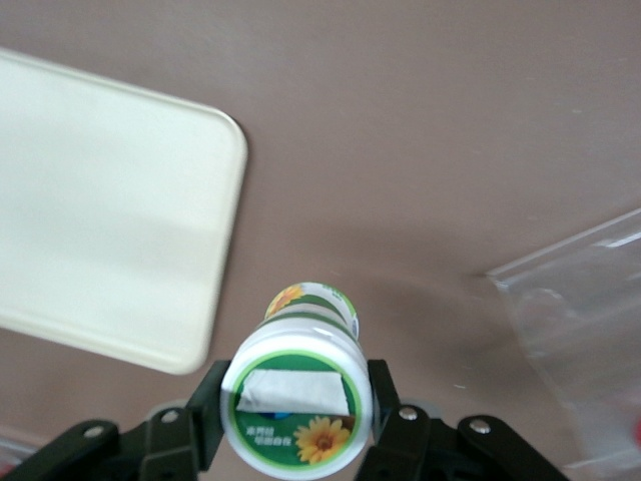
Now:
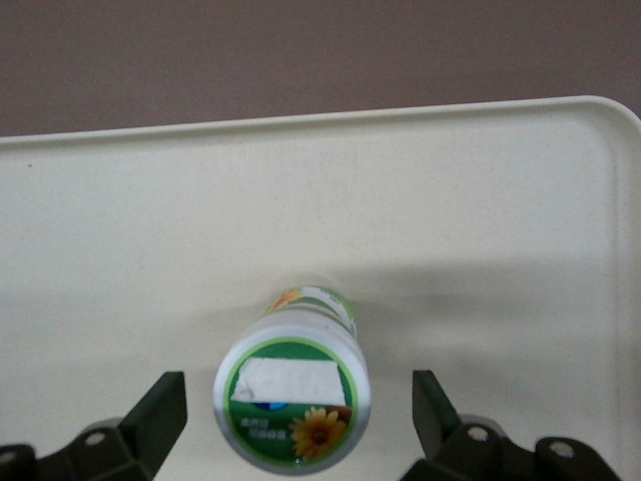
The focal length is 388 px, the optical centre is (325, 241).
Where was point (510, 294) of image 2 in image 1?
[165, 207]
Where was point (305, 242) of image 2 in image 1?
[60, 140]
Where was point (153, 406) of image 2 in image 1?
on the gripper
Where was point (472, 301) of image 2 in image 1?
[144, 204]
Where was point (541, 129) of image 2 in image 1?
[201, 119]
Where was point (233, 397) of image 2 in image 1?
moved
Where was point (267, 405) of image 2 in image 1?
moved
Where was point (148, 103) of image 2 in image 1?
out of view
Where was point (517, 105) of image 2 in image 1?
[185, 101]
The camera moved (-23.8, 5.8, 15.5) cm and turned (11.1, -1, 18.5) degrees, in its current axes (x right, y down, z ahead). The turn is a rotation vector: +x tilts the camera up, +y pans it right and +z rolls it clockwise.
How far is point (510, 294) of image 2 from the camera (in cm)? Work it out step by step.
Match in image 1: (165, 207)
Lens distortion: small
Corrected for the turn = (165, 207) rotated by (-11.1, 1, -18.5) degrees = (180, 333)
Shift in x = 180 - 510 = -330 px
Pixels from centre = 180 - 325 = -145 px
Depth = (focal length * move right - pixels from centre * move ahead) / shift = (388 * (-23.8) - (-145) * 15.5) / (-330) = (-9234.4 - (-2247.5)) / (-330) = -6986.9 / (-330) = 21.2 cm
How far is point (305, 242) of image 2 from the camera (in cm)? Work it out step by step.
Match in image 1: (60, 140)
Lens distortion: small
Corrected for the turn = (60, 140) rotated by (-11.1, 1, -18.5) degrees = (66, 302)
Shift in x = 66 - 305 = -239 px
Pixels from centre = 66 - 325 = -259 px
Depth = (focal length * move right - pixels from centre * move ahead) / shift = (388 * (-23.8) - (-259) * 15.5) / (-239) = (-9234.4 - (-4014.5)) / (-239) = -5219.9 / (-239) = 21.8 cm
